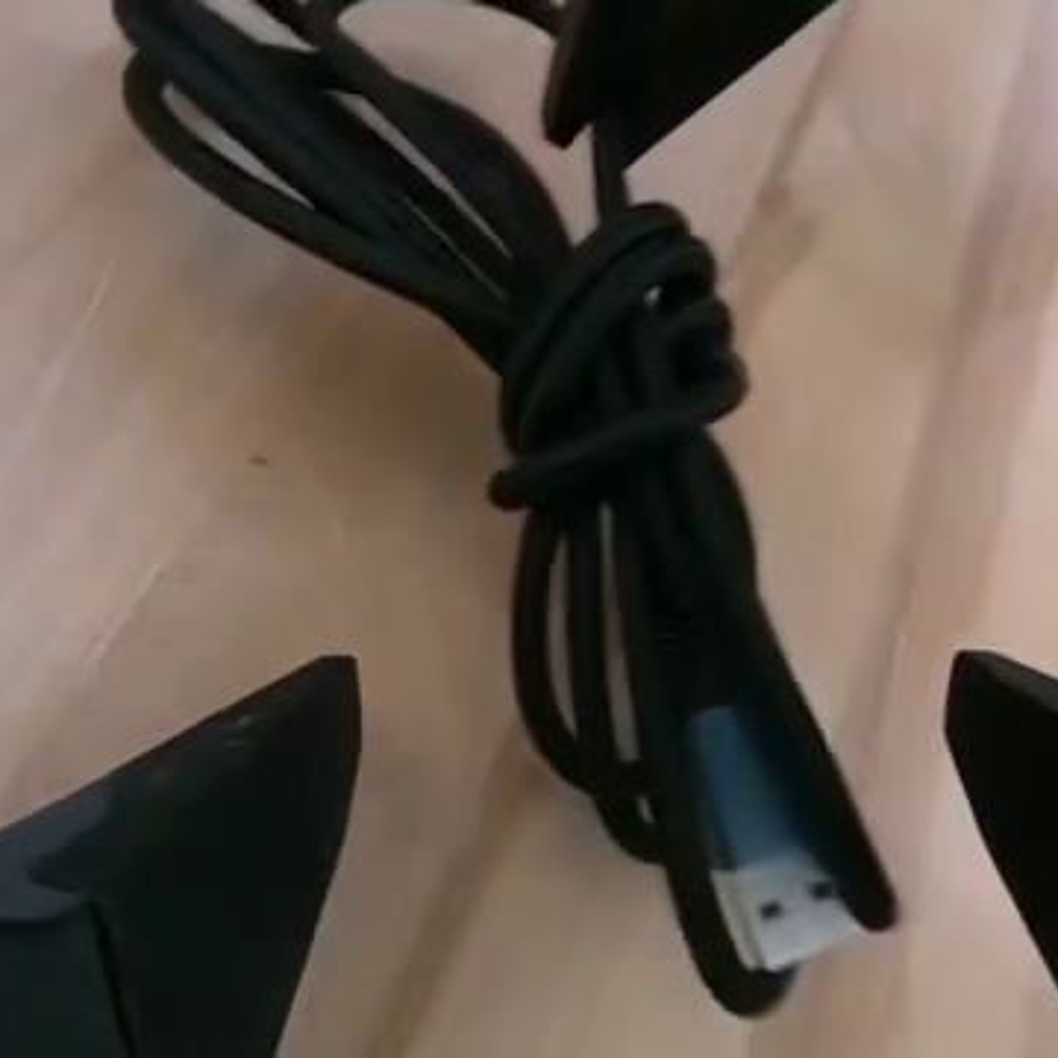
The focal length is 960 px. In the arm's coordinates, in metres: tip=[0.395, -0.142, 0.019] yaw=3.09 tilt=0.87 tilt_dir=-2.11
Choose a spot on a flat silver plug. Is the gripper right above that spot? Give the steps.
Flat silver plug: at (768, 900)
Where the gripper would land: (641, 704)
Offset right in the picture ≈ 0.016 m
Offset up in the picture ≈ -0.021 m
Picture right, in the arm's axes = (cos(yaw), sin(yaw)) = (cos(3.09), sin(3.09)) = (-0.999, 0.052)
Picture up, in the arm's axes = (-sin(yaw), cos(yaw)) = (-0.052, -0.999)
Move = offset right * picture right + offset up * picture up = 0.016 * (-0.999, 0.052) + (-0.021) * (-0.052, -0.999) = (-0.015, 0.022) m
Goal = tip + move = (0.395, -0.142) + (-0.015, 0.022) = (0.380, -0.120) m
Length of the move = sqrt((-0.015)^2 + 0.022^2) = 0.027 m
Lined up (within 0.02 m)? 0.027 >= 0.02, so no
